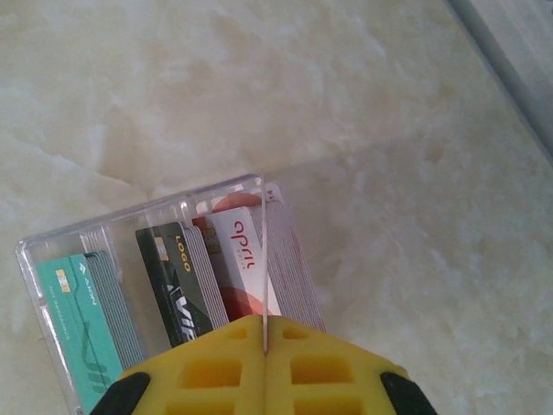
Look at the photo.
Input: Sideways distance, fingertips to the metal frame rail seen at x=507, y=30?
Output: Right by 18.9 cm.
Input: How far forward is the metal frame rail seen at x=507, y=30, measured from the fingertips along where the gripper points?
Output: 23.0 cm.
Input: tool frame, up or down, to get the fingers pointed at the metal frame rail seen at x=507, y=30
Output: Up.
